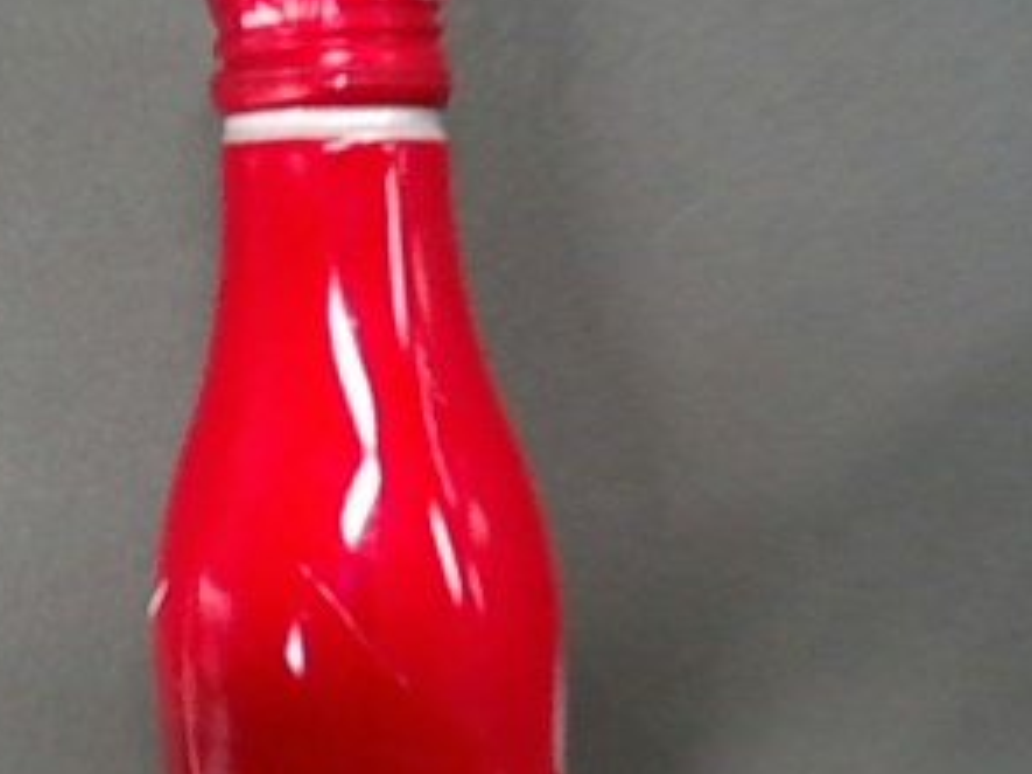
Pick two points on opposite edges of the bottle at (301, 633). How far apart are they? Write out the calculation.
Physical size ≈ 4.4 cm
Endpoints: (155, 636), (557, 630)
Apparent size = √((557 − 155)² + (636 − 630)²) = 402 px
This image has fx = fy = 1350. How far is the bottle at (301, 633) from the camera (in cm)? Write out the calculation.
Distance = focal length × physical size / apparent size = 1350 × 4.4 / 402 = 14.8 cm
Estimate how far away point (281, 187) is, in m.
0.141
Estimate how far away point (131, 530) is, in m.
0.189
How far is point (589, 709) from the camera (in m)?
0.193
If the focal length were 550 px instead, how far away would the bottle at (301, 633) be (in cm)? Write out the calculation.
Distance = focal length × physical size / apparent size = 550 × 4.4 / 402 = 6.0 cm
